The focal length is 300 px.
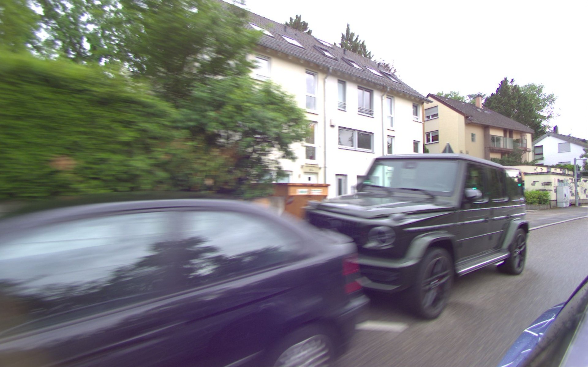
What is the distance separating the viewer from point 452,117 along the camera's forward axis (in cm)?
3132

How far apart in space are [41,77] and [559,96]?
319 ft

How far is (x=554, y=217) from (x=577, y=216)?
6.49 feet

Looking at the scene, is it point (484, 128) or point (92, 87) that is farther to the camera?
point (484, 128)

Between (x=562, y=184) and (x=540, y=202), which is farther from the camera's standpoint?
(x=562, y=184)

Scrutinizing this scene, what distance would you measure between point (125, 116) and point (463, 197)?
218 inches

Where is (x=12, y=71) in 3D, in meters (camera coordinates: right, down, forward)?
(-4.05, -1.52, 4.43)

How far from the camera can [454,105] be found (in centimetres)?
3113

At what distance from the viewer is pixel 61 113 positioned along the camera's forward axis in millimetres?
4801

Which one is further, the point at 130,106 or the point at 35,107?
the point at 130,106

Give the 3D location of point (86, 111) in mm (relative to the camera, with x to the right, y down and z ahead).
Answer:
(-3352, -1092, 5005)

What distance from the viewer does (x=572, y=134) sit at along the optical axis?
4609cm

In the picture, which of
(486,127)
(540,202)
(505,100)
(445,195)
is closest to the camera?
(445,195)

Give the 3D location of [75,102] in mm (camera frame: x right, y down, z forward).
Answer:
(-3467, -1211, 4921)

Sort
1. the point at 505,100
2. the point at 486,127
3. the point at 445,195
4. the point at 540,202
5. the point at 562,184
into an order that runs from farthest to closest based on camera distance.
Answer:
the point at 505,100
the point at 486,127
the point at 562,184
the point at 540,202
the point at 445,195

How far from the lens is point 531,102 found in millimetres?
63688

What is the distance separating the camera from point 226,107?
21.5ft

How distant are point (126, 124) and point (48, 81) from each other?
1230mm

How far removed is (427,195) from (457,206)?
17.1 inches

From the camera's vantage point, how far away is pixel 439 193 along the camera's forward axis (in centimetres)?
409

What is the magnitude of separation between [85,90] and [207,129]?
2.89 metres

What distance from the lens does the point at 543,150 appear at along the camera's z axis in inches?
1845

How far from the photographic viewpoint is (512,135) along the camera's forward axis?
3314cm
